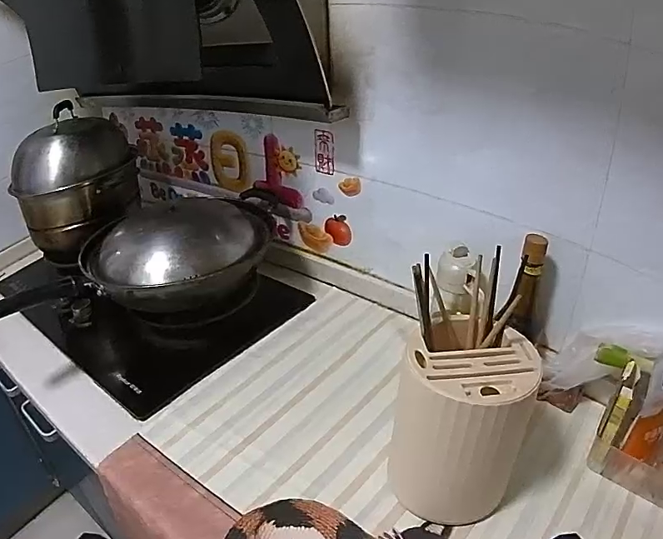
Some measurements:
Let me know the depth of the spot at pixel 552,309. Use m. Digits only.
0.717
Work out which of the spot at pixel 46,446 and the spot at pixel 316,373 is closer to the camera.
spot at pixel 316,373
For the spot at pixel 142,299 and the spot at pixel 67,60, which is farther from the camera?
spot at pixel 67,60
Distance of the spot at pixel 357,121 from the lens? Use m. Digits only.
0.807
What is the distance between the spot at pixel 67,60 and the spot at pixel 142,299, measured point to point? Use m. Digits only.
0.541
